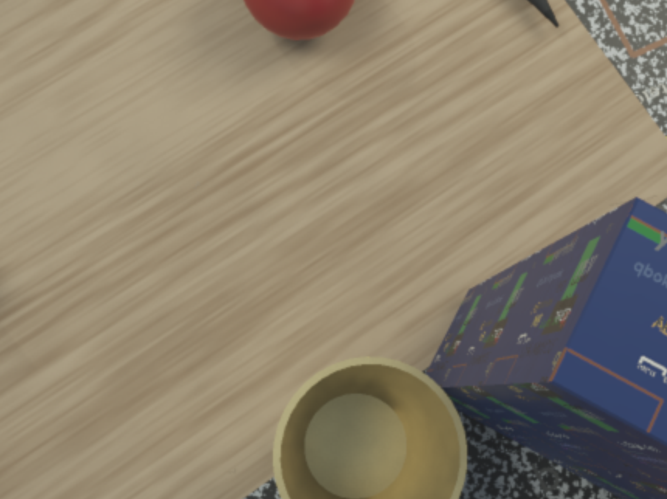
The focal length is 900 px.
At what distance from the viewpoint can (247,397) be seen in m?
0.446

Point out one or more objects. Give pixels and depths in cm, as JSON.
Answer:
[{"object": "cup", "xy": [369, 456], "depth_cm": 44.1}]

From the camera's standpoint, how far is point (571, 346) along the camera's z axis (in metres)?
0.235

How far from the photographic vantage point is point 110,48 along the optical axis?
0.470 meters

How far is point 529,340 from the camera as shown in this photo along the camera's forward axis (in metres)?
0.277

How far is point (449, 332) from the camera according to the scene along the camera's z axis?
44.8cm

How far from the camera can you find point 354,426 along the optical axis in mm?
442

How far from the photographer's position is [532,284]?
12.41 inches

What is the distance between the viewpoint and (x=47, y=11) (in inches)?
18.53
